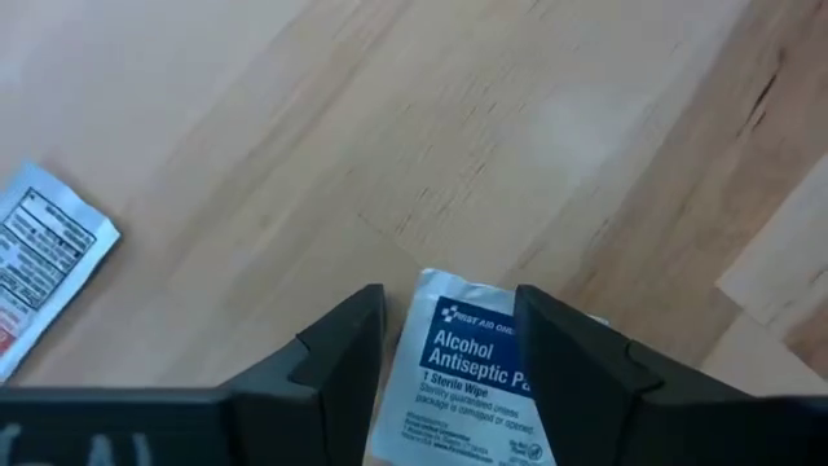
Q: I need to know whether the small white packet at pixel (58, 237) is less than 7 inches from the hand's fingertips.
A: Yes.
